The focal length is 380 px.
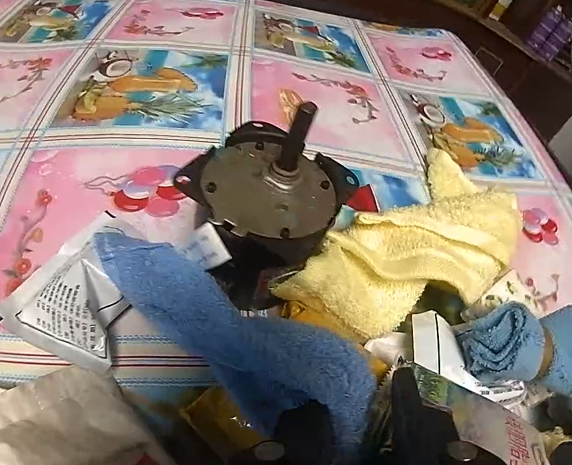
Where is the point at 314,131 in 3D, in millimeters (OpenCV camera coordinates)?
(19, -76, 282)

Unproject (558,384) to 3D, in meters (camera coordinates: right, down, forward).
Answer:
(0.123, 0.067, 0.132)

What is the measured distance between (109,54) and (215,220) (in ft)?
0.863

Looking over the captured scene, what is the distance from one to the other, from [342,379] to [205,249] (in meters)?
0.069

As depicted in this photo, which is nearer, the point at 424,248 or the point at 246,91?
the point at 424,248

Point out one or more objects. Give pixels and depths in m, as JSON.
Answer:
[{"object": "yellow towel", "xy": [416, 250], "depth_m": 0.171}, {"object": "dark metal motor", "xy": [274, 193], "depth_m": 0.150}, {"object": "rolled blue cloth", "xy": [509, 342], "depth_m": 0.136}, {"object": "flowered tablecloth", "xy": [131, 69], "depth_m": 0.285}, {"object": "long blue towel", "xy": [240, 323], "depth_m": 0.115}]

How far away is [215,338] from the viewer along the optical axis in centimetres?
11.4

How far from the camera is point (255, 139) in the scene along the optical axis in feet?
0.539

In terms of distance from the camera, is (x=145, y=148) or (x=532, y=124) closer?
(x=145, y=148)

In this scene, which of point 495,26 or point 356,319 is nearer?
point 356,319

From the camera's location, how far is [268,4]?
1.486ft

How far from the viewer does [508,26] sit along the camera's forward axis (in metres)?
1.185

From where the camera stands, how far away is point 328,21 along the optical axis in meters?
0.458

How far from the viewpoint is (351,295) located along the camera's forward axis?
0.528 ft

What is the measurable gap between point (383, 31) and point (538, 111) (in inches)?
45.59

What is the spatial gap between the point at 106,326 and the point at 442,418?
0.449 ft

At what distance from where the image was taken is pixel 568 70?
115.1 centimetres

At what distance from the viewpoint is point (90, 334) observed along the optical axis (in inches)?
5.73
